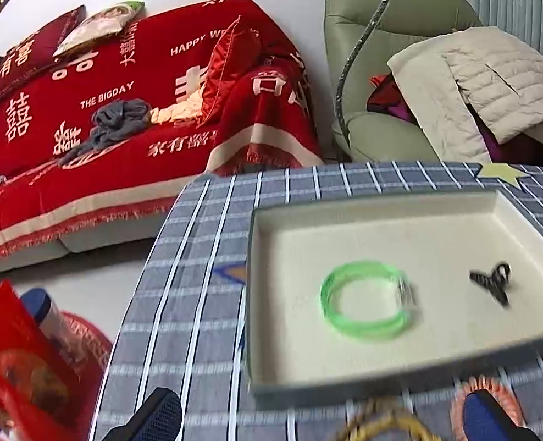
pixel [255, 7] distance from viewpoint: 1392 mm
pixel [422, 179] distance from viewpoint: 439 mm
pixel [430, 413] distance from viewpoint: 174 mm
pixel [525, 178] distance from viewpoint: 428 mm
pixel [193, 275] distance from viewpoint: 328 mm
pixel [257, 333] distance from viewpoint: 235 mm
